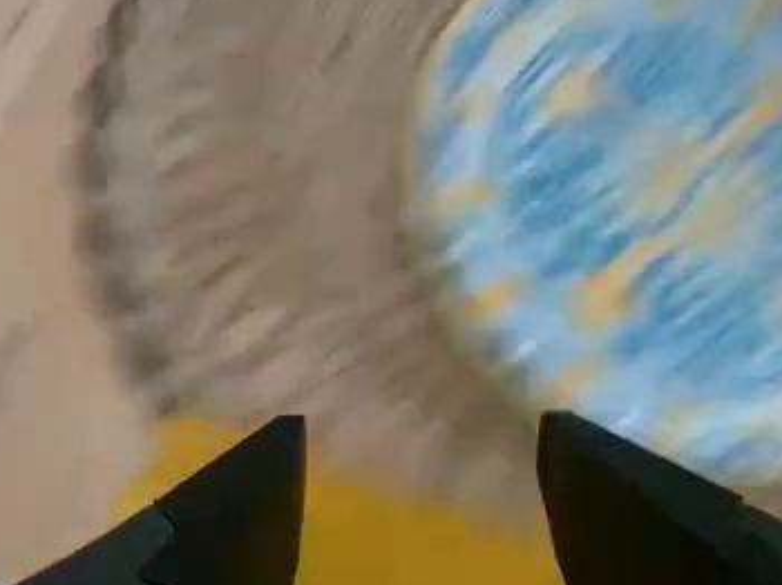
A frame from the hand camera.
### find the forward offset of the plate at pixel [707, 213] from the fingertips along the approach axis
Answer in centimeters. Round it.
About 17cm, forward only.

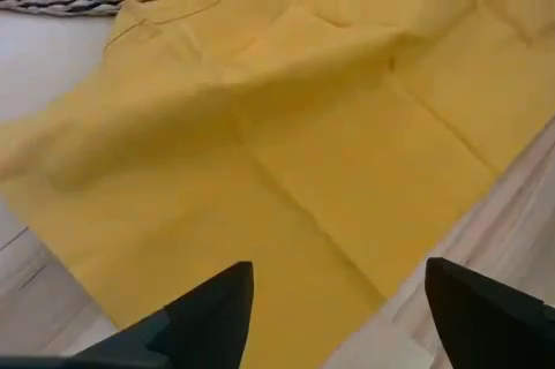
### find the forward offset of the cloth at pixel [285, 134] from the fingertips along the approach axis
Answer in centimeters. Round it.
About 14cm, forward only.

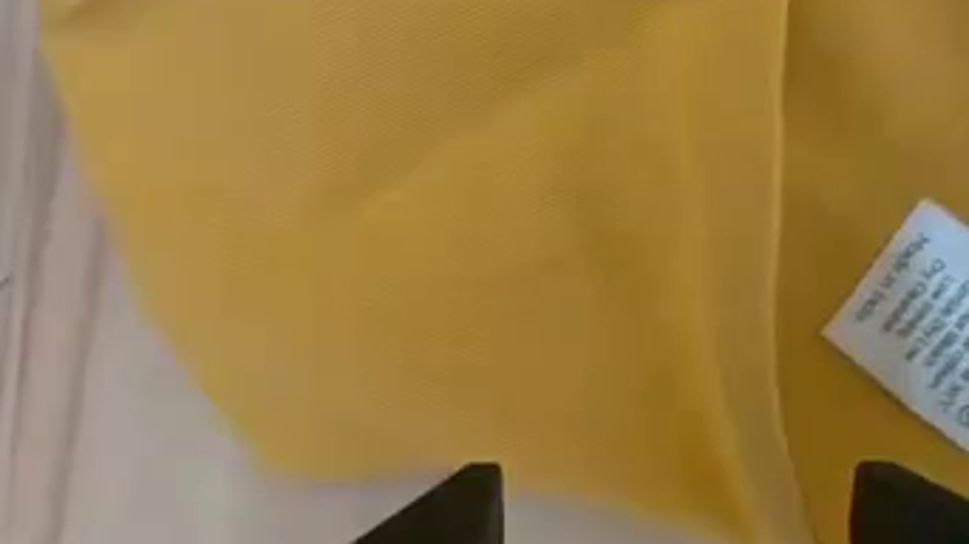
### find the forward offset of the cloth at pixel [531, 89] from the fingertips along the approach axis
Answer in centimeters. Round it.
About 5cm, forward only.

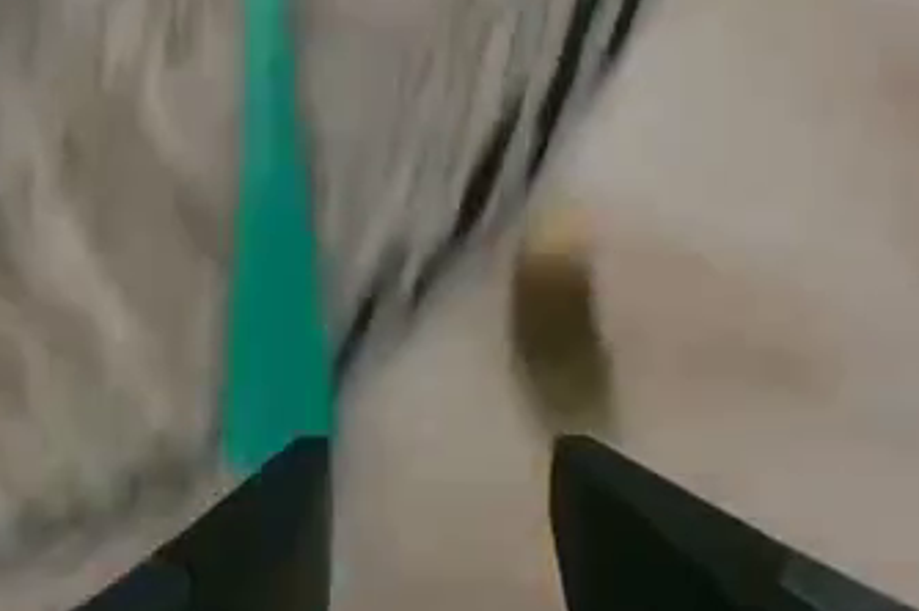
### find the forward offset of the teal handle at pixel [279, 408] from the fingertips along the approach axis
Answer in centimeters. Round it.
About 5cm, forward only.

